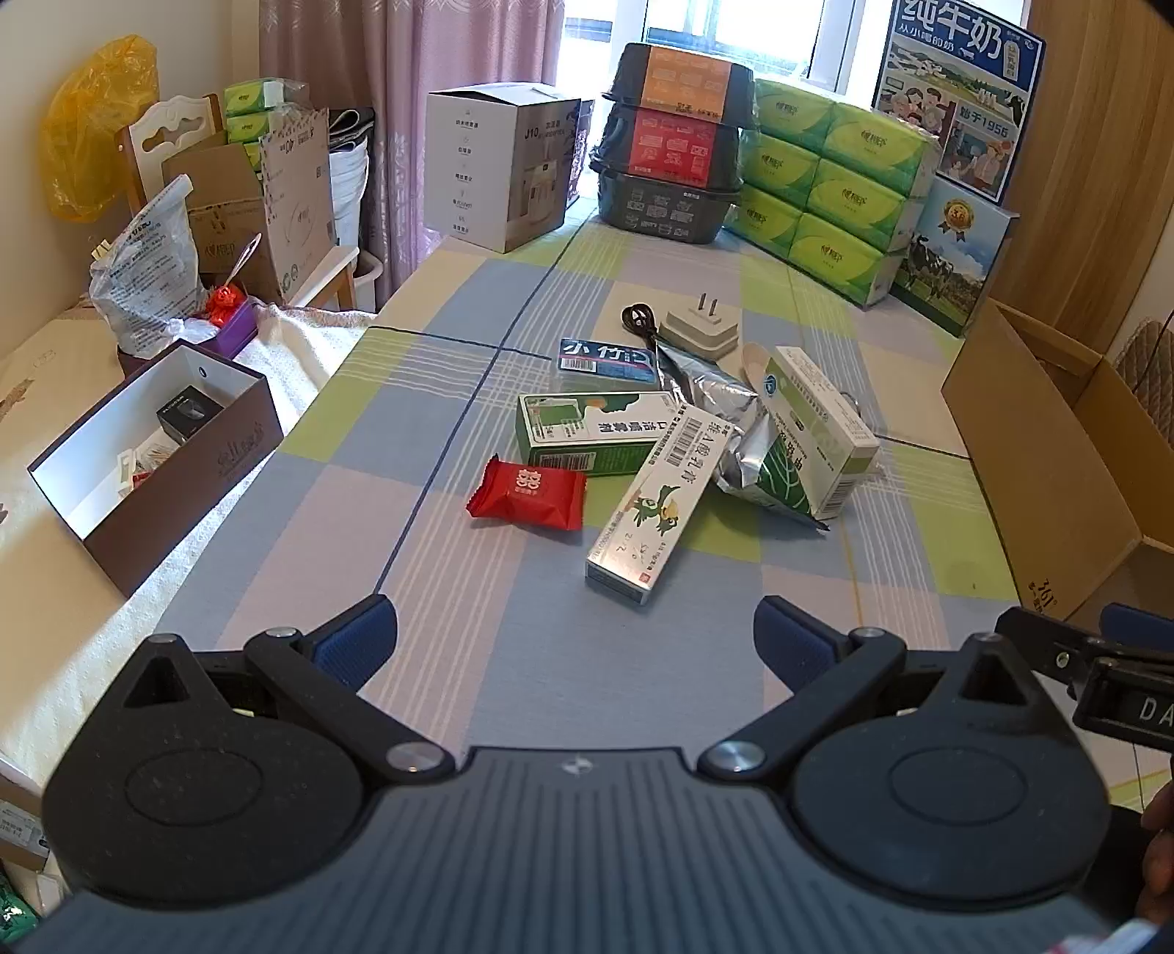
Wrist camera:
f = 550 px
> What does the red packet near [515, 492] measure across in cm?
3.5 cm
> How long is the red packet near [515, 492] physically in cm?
6.3 cm
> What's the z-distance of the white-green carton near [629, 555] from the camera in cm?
29.2 cm
